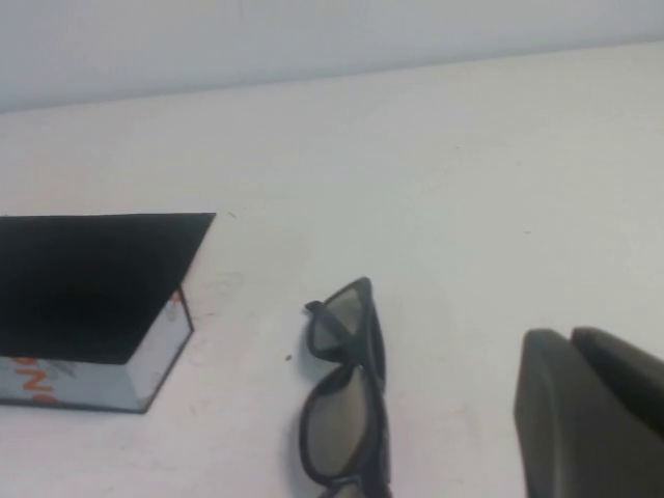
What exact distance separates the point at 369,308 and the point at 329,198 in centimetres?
17.8

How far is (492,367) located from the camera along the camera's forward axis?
1.100 ft

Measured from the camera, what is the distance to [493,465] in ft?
0.933

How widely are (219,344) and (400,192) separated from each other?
20.8 cm

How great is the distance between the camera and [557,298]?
0.374m

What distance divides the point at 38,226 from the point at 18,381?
137 mm

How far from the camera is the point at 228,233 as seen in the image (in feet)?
1.631

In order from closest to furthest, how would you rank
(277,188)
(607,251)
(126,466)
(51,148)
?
(126,466) → (607,251) → (277,188) → (51,148)

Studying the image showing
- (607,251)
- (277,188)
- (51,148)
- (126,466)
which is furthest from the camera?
(51,148)

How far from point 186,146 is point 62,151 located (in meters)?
0.144

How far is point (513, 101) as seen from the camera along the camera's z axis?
0.633 meters

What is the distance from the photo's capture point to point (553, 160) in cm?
51.9

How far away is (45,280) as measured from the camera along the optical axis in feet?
1.284

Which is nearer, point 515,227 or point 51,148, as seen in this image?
point 515,227

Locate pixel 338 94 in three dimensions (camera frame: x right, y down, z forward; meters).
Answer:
(0.010, -0.190, 0.713)

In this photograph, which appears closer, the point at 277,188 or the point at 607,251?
the point at 607,251

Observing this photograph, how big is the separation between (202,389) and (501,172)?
301 millimetres

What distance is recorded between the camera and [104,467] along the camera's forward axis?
321mm

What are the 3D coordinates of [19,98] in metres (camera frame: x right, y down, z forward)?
(-0.377, -0.200, 0.770)

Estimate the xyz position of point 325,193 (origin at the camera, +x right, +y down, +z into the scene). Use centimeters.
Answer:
(-0.4, -5.8, 52.9)

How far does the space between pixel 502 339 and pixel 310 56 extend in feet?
1.574

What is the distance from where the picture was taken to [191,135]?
2.209ft
